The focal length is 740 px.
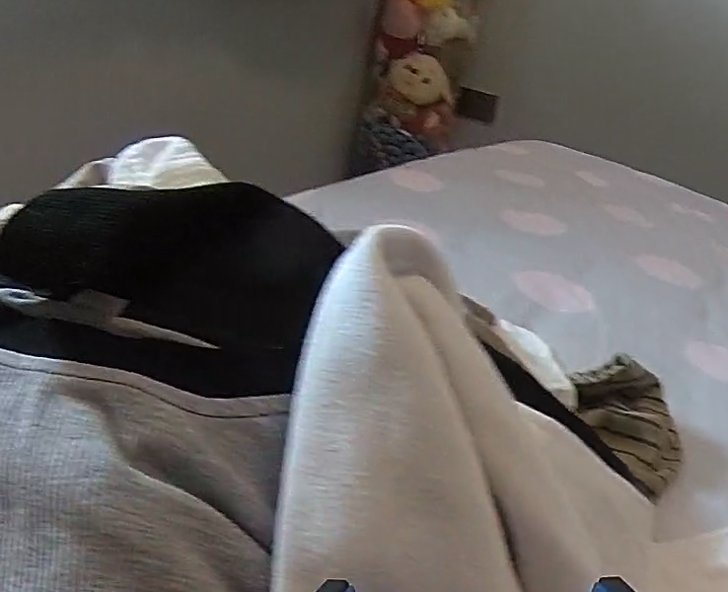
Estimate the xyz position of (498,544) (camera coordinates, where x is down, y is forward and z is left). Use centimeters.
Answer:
(6.8, 19.1, -3.6)

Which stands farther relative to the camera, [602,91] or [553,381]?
[602,91]

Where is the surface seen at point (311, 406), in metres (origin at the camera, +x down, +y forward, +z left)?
(0.029, 0.193, 0.014)

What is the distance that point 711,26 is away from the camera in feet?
5.649

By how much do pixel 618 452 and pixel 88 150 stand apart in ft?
4.210

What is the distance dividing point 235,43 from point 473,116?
2.768 ft

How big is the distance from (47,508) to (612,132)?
200.9 cm

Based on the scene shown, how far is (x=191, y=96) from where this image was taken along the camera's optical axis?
5.161ft

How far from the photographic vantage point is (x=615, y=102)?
6.319 feet

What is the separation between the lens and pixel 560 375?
1.215 ft

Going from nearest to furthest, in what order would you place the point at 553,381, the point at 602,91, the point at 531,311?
the point at 553,381, the point at 531,311, the point at 602,91

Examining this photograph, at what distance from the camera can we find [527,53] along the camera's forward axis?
2032 mm

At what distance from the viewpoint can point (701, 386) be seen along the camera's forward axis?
1.602ft

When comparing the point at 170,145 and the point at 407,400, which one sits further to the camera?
the point at 170,145

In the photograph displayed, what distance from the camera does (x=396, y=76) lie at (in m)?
2.024

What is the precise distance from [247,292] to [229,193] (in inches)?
1.52

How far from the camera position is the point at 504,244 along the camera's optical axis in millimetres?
688

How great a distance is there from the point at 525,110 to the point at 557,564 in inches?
79.86

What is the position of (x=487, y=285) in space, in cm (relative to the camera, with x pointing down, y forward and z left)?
(-0.9, 58.7, -9.9)

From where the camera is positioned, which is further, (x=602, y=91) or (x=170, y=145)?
(x=602, y=91)

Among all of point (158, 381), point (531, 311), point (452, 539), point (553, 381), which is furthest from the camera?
point (531, 311)

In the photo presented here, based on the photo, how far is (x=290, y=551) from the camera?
174mm

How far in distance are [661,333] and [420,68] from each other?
1604 millimetres
